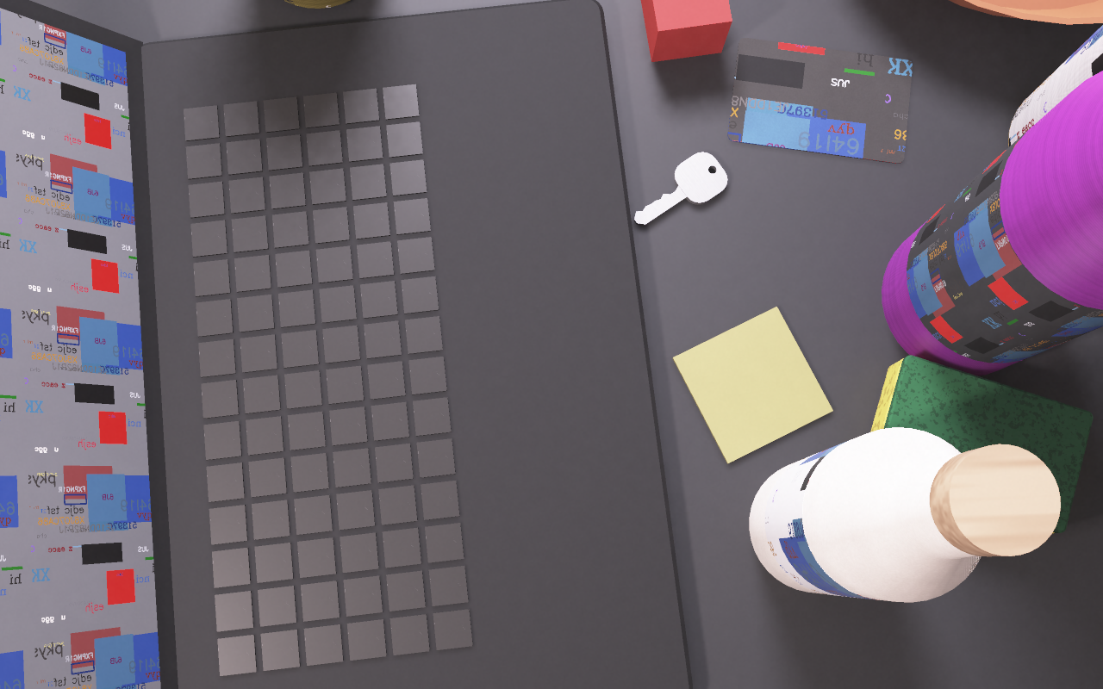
Kindly provide the distance between the tile at (752, 384) and the laptop at (326, 361).
1: 32.4 centimetres
2: 19.8 centimetres
3: 53.1 centimetres
4: 87.0 centimetres
Answer:
2
Report the depth value at the card at (820, 100).
1: 5.6 centimetres
2: 58.6 centimetres
3: 26.9 centimetres
4: 12.3 centimetres
Answer:
2
The laptop at (326, 361) — depth?
1: 34.1 centimetres
2: 21.1 centimetres
3: 13.1 centimetres
4: 54.9 centimetres
Answer:
4
Distance of the key at (688, 186) from the lens?
1: 38.2 centimetres
2: 57.5 centimetres
3: 86.7 centimetres
4: 130.6 centimetres
Answer:
2
dist the key at (688, 186) to the card at (820, 100)?
1: 54.7 centimetres
2: 28.8 centimetres
3: 8.0 centimetres
4: 15.1 centimetres
Answer:
3
Estimate the distance from the camera to the tile at (752, 384).
1: 105.2 centimetres
2: 55.9 centimetres
3: 29.7 centimetres
4: 197.9 centimetres
Answer:
2
Which is more close to camera, the spot at pixel (80, 679) or the spot at pixel (1039, 356)?
1: the spot at pixel (80, 679)
2: the spot at pixel (1039, 356)
Answer:
1
I want the one farther from the camera, the spot at pixel (723, 633) or the spot at pixel (1012, 312).
1: the spot at pixel (1012, 312)
2: the spot at pixel (723, 633)
Answer:
2
